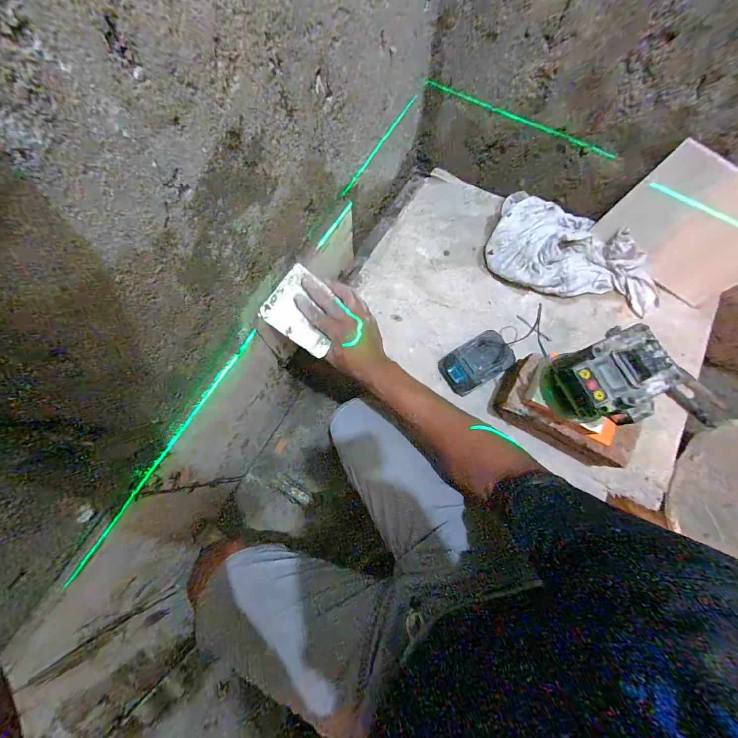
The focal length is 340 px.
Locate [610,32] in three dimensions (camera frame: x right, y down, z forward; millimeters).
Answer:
(315, -438, 442)

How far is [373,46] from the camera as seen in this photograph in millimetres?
413

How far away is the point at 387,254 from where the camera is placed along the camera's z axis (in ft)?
2.21

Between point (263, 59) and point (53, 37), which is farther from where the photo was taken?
point (263, 59)

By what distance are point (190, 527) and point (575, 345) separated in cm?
81.9

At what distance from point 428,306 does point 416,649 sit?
0.53 metres

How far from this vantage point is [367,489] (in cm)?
56.3

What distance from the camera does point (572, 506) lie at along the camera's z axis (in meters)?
0.41

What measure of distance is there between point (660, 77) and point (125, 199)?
2.145ft

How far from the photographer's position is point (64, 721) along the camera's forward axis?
0.39 metres

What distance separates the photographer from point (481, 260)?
0.67 m

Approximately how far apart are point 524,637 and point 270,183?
60.5 centimetres

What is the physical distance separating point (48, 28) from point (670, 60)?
64.4cm

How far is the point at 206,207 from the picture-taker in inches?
12.10

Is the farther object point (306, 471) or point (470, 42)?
point (306, 471)

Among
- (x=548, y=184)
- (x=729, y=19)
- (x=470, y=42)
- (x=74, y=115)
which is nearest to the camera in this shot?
(x=74, y=115)

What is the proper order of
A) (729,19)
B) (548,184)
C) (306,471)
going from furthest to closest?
(306,471), (548,184), (729,19)

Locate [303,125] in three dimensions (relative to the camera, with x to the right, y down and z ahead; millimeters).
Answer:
(-71, -264, 368)

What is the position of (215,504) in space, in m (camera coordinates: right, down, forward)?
(-0.327, 0.290, 0.725)

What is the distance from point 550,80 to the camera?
515mm

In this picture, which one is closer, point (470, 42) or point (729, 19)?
point (729, 19)

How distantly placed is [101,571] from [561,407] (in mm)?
716

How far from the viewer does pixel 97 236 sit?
23.6cm
